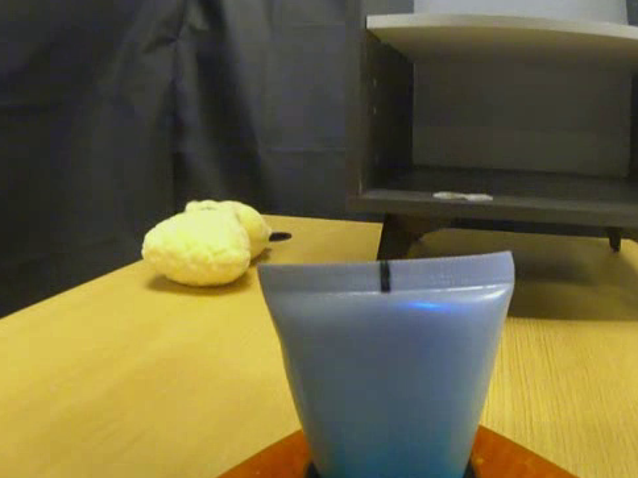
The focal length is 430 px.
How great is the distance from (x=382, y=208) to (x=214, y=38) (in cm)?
83.7

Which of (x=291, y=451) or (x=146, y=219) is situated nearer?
(x=291, y=451)

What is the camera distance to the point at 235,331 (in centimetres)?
40.3

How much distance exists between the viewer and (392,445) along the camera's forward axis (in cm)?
8.4

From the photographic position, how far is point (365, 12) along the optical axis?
367 millimetres

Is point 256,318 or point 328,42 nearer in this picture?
point 256,318

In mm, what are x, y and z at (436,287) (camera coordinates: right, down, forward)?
(21, 10, 77)

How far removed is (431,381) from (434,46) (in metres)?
0.469

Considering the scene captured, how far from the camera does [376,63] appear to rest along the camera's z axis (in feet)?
1.350

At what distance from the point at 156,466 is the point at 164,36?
1.058 m

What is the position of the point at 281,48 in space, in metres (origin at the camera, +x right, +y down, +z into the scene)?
(-0.106, -0.514, 0.931)

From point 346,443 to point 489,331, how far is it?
1.71 inches

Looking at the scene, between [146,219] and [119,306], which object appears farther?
[146,219]

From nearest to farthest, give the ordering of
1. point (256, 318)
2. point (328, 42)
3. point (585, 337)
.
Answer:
point (585, 337), point (256, 318), point (328, 42)

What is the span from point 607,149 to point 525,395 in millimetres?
459

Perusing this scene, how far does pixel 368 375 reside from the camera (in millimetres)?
79

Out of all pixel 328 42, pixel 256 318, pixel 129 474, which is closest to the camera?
pixel 129 474

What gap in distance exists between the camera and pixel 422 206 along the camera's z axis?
0.382 metres

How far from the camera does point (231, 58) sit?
0.937m

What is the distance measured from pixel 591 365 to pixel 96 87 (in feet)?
3.375

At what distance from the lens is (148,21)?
884 mm

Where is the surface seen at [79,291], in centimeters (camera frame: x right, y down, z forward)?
(-32.3, 7.8, 51.1)

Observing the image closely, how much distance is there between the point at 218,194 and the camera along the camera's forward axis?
1000 mm
